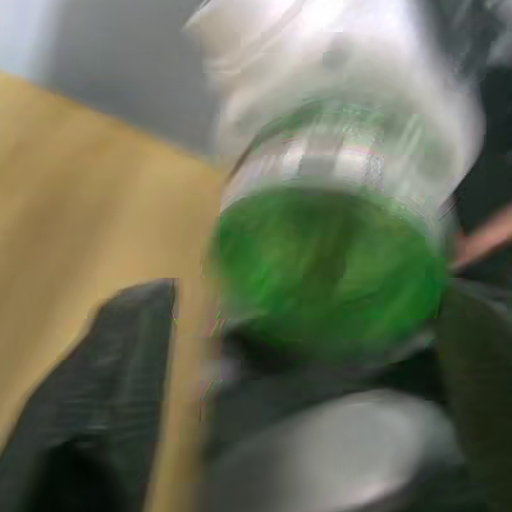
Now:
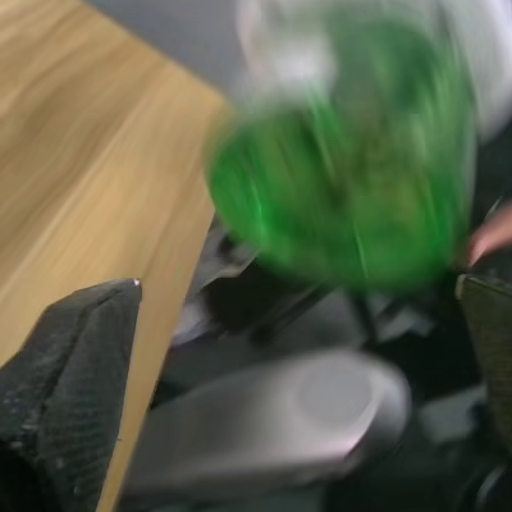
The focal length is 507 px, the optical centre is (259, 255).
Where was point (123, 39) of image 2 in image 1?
[105, 130]
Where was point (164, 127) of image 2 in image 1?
[156, 209]
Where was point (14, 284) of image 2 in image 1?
hidden
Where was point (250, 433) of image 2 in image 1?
[282, 494]
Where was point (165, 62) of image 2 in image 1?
[147, 145]
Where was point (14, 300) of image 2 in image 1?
hidden
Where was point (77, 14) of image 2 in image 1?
[59, 115]
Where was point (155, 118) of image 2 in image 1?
[146, 202]
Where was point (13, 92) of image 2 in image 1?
[12, 202]
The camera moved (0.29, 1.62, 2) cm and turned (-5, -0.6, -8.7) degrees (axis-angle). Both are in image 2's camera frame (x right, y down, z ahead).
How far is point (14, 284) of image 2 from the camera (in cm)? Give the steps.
Match in image 1: hidden, so can't triangulate
Depth by eye ≈ 27.9 cm
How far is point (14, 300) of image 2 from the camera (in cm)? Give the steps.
Match in image 1: hidden, so can't triangulate
Depth by eye ≈ 27.4 cm
